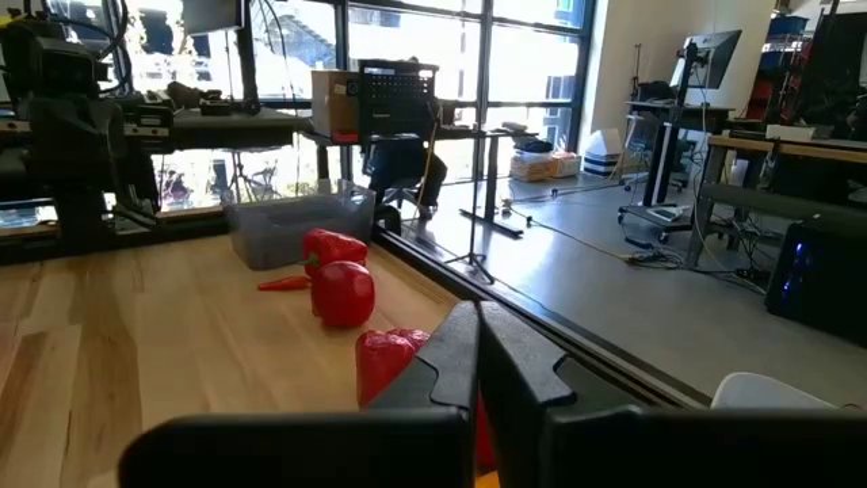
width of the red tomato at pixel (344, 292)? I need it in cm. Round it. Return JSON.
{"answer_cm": 6}

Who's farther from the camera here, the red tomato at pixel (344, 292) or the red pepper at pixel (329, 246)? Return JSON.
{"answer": "red pepper"}

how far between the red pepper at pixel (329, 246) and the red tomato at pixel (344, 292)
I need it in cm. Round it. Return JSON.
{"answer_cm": 10}

